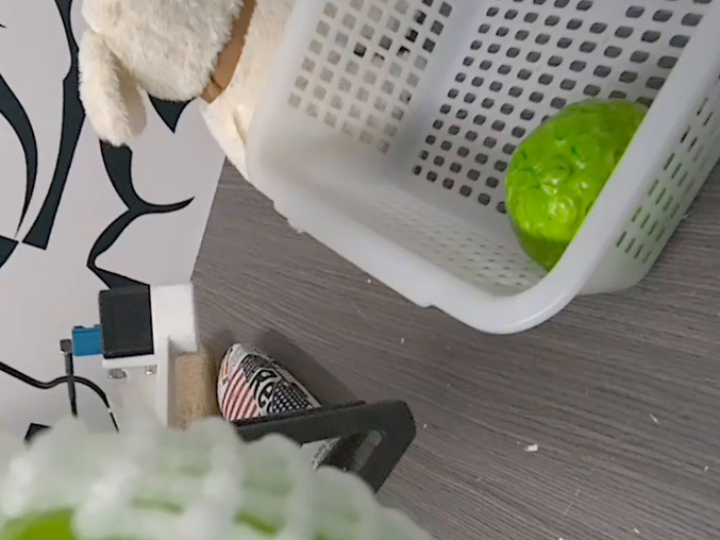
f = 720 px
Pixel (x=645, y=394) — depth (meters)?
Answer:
0.371
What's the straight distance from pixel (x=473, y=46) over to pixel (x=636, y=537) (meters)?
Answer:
0.291
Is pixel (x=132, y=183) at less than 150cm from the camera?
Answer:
Yes.
